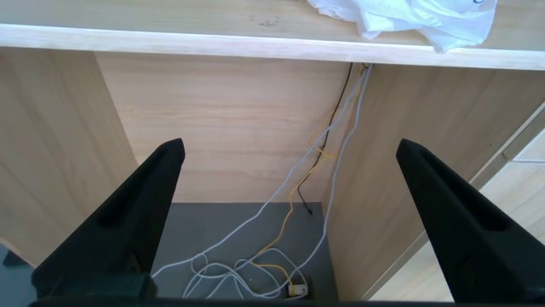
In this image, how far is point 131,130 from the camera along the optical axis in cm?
88.8

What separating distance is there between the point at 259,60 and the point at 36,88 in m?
0.49

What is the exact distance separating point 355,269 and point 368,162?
33.9 centimetres

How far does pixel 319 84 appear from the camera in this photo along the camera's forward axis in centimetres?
80.4

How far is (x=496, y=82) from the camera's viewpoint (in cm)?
38.6

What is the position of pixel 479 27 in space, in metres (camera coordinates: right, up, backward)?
(0.185, 0.118, -0.241)

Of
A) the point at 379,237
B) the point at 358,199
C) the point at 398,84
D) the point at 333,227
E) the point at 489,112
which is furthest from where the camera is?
the point at 333,227

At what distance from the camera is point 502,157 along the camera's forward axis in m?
0.38

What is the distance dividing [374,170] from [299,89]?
12.28 inches

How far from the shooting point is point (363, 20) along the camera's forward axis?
238 millimetres

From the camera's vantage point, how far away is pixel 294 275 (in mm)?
1028

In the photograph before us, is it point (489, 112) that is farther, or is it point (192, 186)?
point (192, 186)

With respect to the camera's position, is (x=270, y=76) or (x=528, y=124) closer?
(x=528, y=124)

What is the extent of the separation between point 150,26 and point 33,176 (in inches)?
18.17

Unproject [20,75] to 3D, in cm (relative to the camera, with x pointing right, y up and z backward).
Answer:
(-43.9, 15.4, -49.1)

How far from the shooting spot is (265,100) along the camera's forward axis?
0.84 meters

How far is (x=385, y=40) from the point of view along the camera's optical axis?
0.25m

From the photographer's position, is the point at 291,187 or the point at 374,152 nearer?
the point at 374,152

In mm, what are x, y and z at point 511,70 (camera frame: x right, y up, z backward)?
(323, 123, -366)

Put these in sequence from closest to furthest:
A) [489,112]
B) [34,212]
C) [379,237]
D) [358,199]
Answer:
[489,112] → [34,212] → [379,237] → [358,199]

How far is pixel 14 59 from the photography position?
1.570 feet

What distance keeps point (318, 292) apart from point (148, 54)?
0.94 m

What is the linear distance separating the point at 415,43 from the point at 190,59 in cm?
61.3
